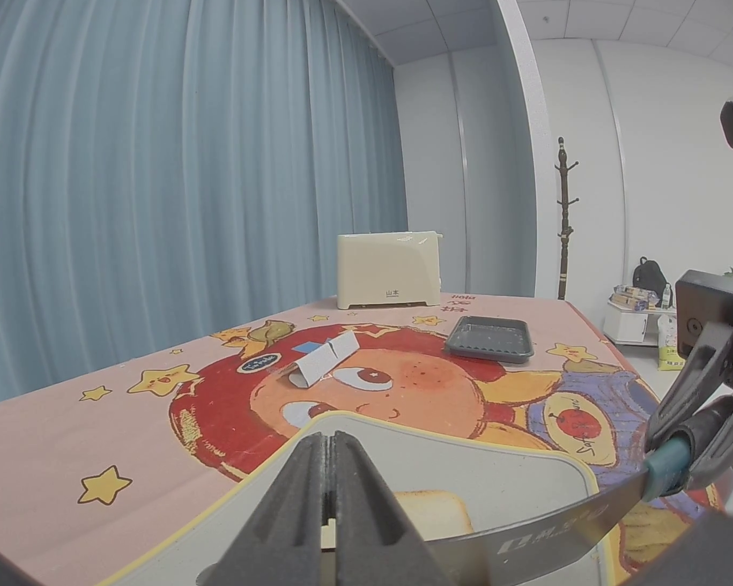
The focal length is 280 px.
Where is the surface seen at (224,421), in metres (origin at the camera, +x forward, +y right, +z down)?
(0.196, -0.113, 0.107)

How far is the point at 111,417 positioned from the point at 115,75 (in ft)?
3.372

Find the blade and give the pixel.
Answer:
(546, 547)

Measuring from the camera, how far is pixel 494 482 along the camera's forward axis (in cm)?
13.9

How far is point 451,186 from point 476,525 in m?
2.876

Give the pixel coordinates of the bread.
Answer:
(437, 511)

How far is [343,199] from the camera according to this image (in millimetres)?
1733

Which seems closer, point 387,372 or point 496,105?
point 387,372

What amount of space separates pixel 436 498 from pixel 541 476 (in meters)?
0.074

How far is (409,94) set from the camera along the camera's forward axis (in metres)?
2.583

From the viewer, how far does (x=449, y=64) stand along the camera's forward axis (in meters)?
2.354

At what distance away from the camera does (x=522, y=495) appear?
0.127 metres

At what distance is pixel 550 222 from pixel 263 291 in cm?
153.9

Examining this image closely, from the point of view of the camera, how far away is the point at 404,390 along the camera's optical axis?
0.858 ft

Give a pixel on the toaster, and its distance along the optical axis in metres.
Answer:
[388, 269], 0.586 metres

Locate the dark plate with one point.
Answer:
(489,336)

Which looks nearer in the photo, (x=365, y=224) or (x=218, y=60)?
(x=218, y=60)

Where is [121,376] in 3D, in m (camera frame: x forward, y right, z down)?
(0.248, -0.291, 0.103)

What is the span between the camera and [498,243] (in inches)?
100.14

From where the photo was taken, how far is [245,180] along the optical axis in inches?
41.49

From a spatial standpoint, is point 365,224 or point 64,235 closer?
point 64,235
